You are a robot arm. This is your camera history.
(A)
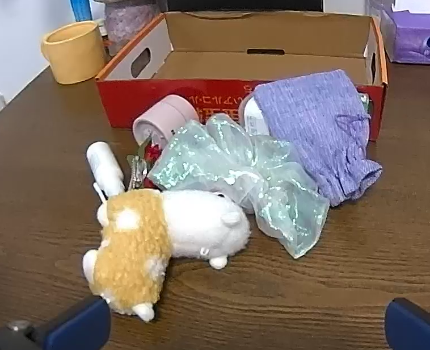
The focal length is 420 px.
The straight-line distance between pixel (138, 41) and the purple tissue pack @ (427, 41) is 43 centimeters.
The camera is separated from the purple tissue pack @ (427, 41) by 56 centimeters.
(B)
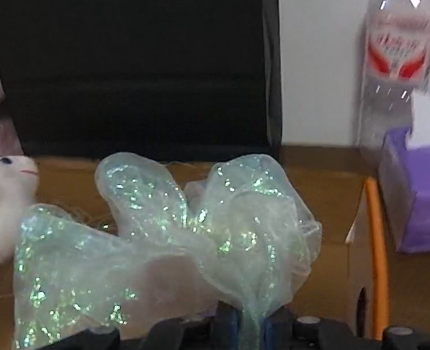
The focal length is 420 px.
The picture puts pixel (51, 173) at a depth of 36 centimeters.
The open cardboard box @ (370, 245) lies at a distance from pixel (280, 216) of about 14 centimeters.
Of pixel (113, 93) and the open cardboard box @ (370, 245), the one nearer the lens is the open cardboard box @ (370, 245).
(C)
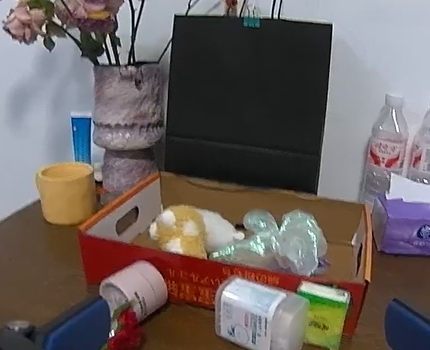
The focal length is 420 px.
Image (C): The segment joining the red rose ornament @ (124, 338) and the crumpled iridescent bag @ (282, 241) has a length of 22 centimeters.
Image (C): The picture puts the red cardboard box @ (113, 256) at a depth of 47 centimeters.
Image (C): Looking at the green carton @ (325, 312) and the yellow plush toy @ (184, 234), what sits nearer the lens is the green carton.
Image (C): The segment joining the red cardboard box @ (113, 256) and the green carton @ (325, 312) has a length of 24 centimeters.
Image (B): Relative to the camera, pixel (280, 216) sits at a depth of 13 centimeters.
